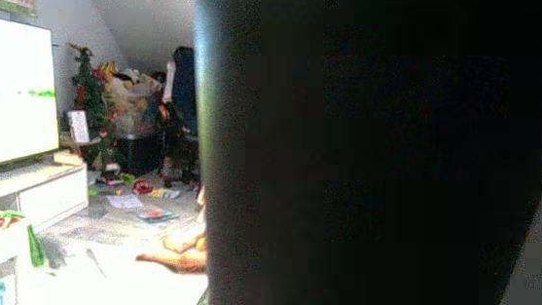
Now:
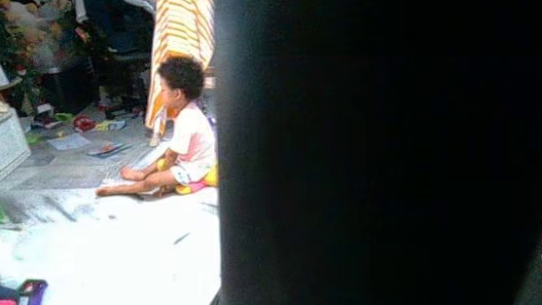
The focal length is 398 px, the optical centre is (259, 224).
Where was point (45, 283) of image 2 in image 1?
out of view
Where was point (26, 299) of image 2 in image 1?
out of view
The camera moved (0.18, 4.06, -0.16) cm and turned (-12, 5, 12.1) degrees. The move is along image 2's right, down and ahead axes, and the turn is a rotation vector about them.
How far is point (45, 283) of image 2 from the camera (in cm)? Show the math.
Same point in image 1: out of view, so can't triangulate
Estimated depth ~ 128.5 cm
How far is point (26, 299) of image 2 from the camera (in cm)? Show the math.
Same point in image 1: out of view, so can't triangulate
Estimated depth ~ 122.5 cm
